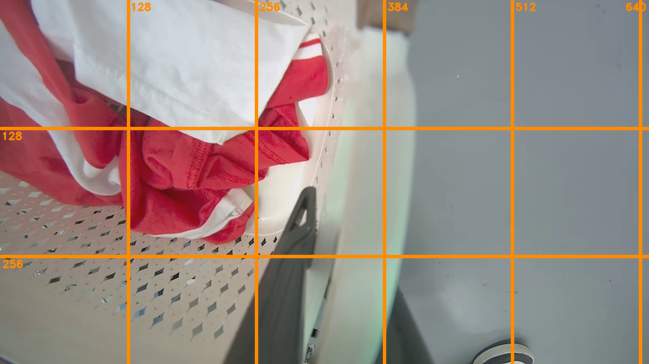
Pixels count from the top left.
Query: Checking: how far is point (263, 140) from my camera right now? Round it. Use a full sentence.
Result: The distance between the lens and point (263, 140) is 7 in.
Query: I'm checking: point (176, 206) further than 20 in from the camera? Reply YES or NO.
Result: NO.
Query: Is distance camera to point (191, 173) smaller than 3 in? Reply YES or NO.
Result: NO.
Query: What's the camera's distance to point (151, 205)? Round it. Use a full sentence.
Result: The depth of point (151, 205) is 7 in.
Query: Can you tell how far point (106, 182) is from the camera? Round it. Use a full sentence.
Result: The range from the camera to point (106, 182) is 7 in.
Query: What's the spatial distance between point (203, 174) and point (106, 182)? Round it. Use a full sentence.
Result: A string stretched from point (203, 174) to point (106, 182) would measure 3 in.
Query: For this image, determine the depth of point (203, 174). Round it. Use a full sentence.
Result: The camera sees point (203, 174) at a depth of 7 in.
